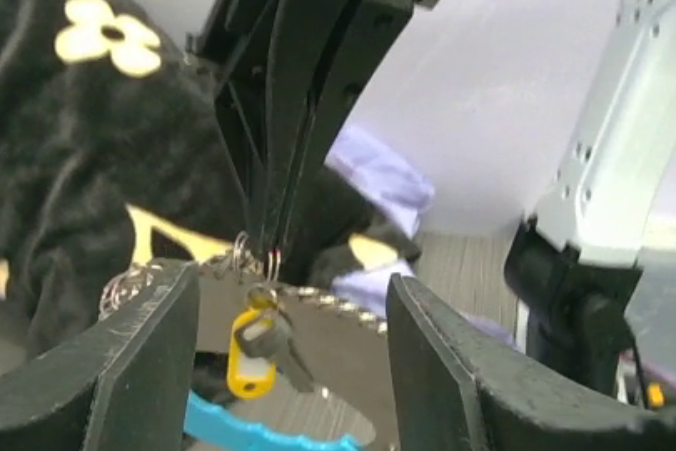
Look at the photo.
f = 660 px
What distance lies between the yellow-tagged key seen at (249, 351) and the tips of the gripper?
My estimate: 13.5 centimeters.

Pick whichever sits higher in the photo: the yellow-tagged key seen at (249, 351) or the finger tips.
The finger tips are higher in the photo.

